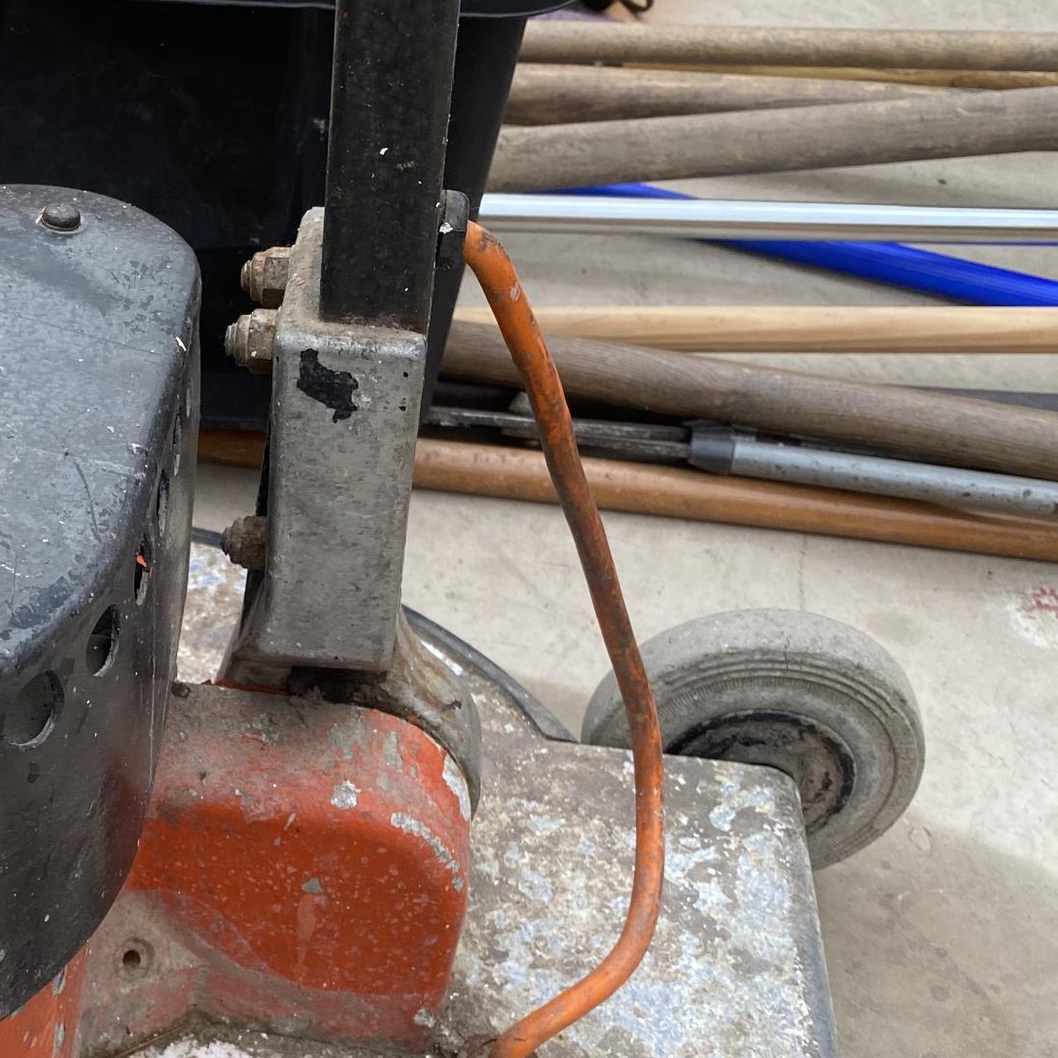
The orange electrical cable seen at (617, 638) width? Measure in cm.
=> 1.0 cm.
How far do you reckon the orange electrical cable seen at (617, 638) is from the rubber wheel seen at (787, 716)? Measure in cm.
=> 16.6 cm.
